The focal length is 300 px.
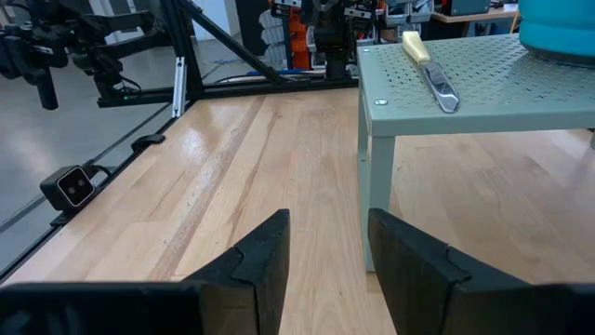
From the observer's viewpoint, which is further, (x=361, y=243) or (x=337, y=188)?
(x=337, y=188)

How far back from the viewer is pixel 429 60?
0.900 feet

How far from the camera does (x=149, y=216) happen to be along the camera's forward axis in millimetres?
383

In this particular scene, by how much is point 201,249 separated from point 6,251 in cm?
206.7

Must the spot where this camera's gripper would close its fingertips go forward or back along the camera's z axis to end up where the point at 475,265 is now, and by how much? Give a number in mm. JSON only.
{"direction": "back", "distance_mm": 45}

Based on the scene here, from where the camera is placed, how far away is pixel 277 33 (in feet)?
8.631

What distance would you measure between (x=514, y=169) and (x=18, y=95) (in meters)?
6.214

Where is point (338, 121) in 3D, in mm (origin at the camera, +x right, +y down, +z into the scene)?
(75, -90, 568)

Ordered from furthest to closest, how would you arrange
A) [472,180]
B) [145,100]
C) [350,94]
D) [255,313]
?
[145,100]
[350,94]
[472,180]
[255,313]

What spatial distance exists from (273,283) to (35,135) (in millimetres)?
4158

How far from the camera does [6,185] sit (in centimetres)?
229.3

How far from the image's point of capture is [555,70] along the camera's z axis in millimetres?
230

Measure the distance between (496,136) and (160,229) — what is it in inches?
19.72

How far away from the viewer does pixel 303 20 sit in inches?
21.13

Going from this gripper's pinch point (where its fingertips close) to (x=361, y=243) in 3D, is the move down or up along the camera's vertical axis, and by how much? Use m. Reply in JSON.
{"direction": "down", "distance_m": 0.058}

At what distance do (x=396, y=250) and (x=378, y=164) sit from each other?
132mm

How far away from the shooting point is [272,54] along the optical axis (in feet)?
9.009

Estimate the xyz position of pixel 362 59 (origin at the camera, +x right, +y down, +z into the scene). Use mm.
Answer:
(69, -120, 327)

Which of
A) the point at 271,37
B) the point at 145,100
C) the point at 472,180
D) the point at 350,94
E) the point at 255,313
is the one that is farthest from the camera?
the point at 271,37

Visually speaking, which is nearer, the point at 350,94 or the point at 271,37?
the point at 350,94

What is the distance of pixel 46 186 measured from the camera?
0.377 metres

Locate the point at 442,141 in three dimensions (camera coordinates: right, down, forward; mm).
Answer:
(223, -43, 464)

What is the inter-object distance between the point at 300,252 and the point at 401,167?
19.8cm

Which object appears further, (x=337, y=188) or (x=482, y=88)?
(x=337, y=188)

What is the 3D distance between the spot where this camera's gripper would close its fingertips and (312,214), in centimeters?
24.8

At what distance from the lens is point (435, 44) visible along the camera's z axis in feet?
1.157

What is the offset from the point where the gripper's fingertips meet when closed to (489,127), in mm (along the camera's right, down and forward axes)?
(105, -44, 72)
